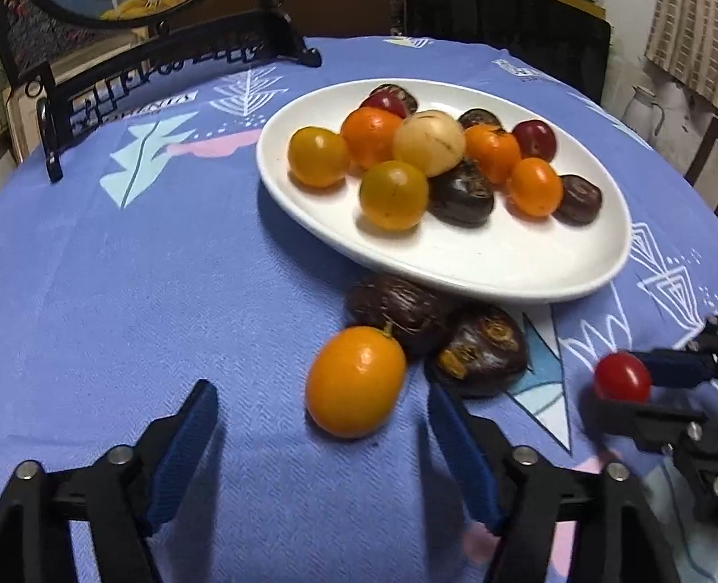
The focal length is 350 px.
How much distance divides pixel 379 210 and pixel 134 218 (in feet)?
0.562

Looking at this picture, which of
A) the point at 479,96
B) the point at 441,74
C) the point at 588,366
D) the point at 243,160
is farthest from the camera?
the point at 441,74

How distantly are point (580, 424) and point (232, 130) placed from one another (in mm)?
338

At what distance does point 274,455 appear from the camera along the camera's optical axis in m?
0.120

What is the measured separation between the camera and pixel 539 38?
120.9 cm

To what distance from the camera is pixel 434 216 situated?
0.198m

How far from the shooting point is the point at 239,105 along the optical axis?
322mm

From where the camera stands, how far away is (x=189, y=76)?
37.1 centimetres

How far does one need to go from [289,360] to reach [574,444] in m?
0.135

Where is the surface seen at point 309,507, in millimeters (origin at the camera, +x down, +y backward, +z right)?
(78, -109, -16)

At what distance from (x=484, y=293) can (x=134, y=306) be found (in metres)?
0.171

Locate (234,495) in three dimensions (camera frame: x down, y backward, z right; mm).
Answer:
(77, -108, -45)

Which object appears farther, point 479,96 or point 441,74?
point 441,74

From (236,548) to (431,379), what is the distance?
10.2 centimetres

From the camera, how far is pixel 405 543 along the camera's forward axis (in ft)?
0.331

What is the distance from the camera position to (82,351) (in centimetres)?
13.9

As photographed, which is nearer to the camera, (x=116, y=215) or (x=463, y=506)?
(x=463, y=506)

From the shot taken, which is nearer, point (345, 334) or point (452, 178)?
point (345, 334)

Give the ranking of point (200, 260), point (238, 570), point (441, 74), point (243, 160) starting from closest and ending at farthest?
point (238, 570), point (200, 260), point (243, 160), point (441, 74)

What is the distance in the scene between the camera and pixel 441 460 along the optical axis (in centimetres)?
12.2

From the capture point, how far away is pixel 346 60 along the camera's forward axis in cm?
43.8

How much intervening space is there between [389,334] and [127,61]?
446mm

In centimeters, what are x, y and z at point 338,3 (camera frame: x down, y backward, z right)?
(-94.9, -86.1, -3.7)
